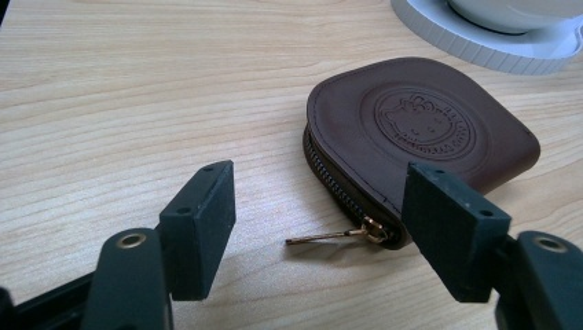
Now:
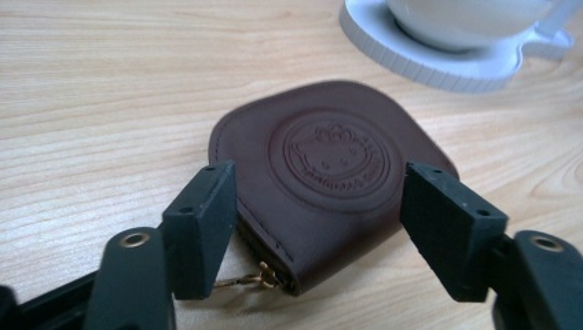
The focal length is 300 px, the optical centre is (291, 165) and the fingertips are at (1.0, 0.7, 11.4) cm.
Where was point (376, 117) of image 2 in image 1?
[454, 91]
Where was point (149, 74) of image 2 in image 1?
[226, 54]
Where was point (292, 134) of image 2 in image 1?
[379, 103]
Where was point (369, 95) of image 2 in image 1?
[444, 71]
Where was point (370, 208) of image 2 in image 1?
[463, 170]
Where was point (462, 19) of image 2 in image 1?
out of view
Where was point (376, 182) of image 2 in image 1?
[465, 147]
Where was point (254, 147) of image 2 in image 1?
[347, 115]
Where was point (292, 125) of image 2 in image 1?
[378, 96]
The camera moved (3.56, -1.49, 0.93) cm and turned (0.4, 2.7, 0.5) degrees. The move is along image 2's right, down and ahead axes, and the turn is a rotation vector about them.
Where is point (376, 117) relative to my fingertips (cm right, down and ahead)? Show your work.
Match in image 1: (454, 91)
Lens distortion: small
Without the rotation = (454, 91) rotated by (-0.4, -2.7, -0.5) degrees = (435, 94)
Shift in x = 435 - 376 = 59 px
Pixels from centre = 435 - 291 = 144 px
Depth = (focal length · move right - pixels from centre · move ahead) / shift = (300 · 3.56 - 144 · 0.93) / 59 = (1068 - 133.92) / 59 = 934.08 / 59 = 15.8 cm
Right of the camera = (x - centre x) · depth / focal length = (376 - 291) · 15.8 / 300 = 4.5 cm
Down from the camera = (y - centre y) · depth / focal length = (117 - 165) · 15.8 / 300 = -2.5 cm
Offset = (right, down, depth) - fingertips = (4.5, -2.5, 15.8) - (1.0, 0.7, 11.4) = (3.5, -3.2, 4.4) cm
Between the fingers? no
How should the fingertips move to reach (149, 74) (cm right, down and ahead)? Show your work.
Match in image 1: (226, 54)
Lens distortion: small
Without the rotation = (226, 54) rotated by (-0.4, -2.7, -0.5) degrees = (210, 56)
Shift in x = 210 - 149 = 61 px
Pixels from centre = 210 - 291 = -81 px
Depth = (focal length · move right - pixels from centre · move ahead) / shift = (300 · 3.56 - (-81) · 0.93) / 61 = (1068 - (-75.33)) / 61 = 1143.33 / 61 = 18.7 cm
Right of the camera ≈ -9.0 cm
Down from the camera ≈ -5.7 cm
Offset = (right, down, depth) - fingertips = (-9.0, -5.7, 18.7) - (1.0, 0.7, 11.4) = (-10.0, -6.4, 7.3) cm
Between the fingers? no
